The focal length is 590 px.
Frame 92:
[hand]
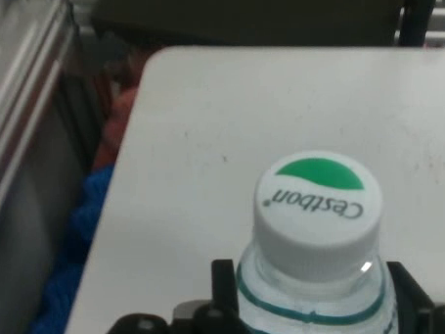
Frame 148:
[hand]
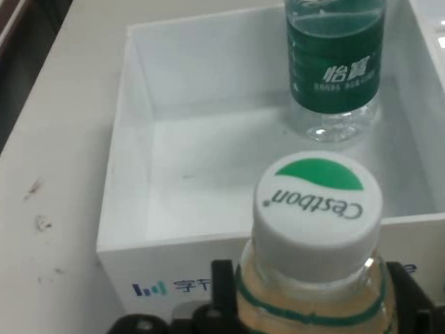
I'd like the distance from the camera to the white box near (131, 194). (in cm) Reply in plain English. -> Roughly 37.0 centimeters from the viewpoint.
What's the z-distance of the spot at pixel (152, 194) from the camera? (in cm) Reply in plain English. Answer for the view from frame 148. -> Roughly 42.0 centimeters from the viewpoint.
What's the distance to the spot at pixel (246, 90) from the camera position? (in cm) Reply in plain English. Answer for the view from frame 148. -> It's roughly 47.1 centimeters from the lens.
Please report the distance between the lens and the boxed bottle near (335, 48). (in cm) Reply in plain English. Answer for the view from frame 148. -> Looks like 36.3 centimeters.
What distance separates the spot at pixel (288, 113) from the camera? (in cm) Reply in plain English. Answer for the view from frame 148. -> 45.7 centimeters.
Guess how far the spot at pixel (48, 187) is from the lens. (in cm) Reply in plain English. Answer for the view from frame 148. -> It's 44.1 centimeters away.
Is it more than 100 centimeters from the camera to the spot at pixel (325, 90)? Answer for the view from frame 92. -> No.
